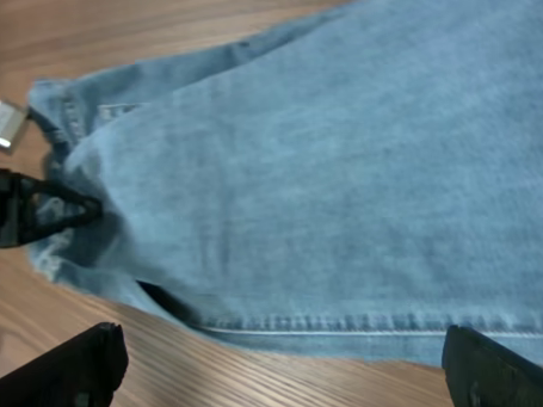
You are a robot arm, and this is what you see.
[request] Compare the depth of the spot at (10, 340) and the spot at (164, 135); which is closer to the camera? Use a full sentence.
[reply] Of the spot at (10, 340) and the spot at (164, 135), the one in front from the camera's view is the spot at (164, 135).
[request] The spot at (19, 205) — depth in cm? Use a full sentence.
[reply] The photo places the spot at (19, 205) at a depth of 33.2 cm.
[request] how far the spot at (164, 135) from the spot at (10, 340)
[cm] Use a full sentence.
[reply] The distance of the spot at (164, 135) from the spot at (10, 340) is about 39.5 cm.
